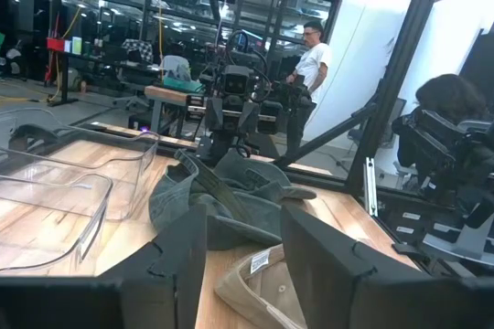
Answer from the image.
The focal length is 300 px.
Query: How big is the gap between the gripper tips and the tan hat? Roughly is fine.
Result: about 8 inches
